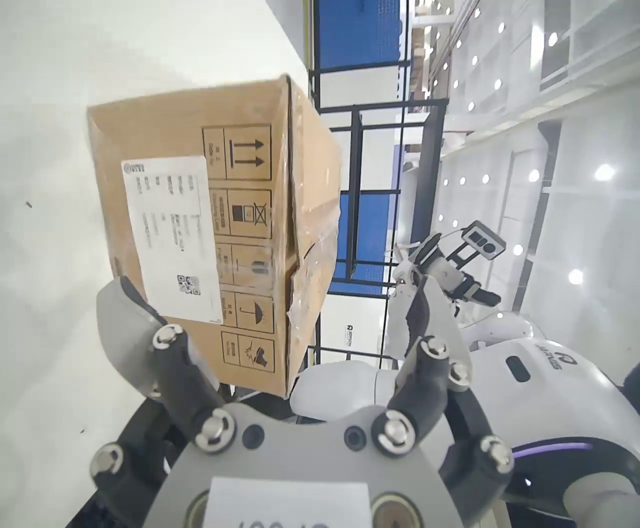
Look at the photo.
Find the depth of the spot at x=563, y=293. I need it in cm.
366.6 centimetres.
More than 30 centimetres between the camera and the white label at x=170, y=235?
No.
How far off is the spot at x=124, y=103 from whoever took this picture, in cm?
15.8 centimetres.
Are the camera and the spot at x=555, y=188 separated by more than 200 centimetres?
Yes.
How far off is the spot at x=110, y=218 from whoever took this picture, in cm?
19.5 centimetres.
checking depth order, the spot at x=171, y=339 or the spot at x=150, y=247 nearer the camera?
The spot at x=171, y=339.
